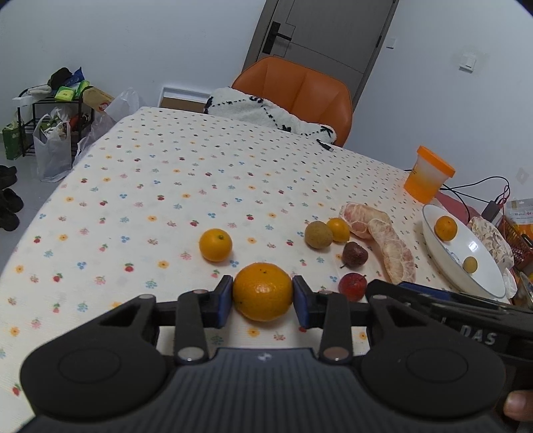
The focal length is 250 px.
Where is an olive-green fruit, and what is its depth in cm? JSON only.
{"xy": [319, 235], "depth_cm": 22.3}
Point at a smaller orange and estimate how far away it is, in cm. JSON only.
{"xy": [215, 244], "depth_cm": 17.4}
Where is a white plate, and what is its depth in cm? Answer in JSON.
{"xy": [467, 247], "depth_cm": 33.9}
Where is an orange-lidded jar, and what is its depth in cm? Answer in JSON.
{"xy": [430, 172], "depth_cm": 42.7}
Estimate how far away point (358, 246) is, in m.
0.223
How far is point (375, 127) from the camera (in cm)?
142.7
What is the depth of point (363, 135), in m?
1.545
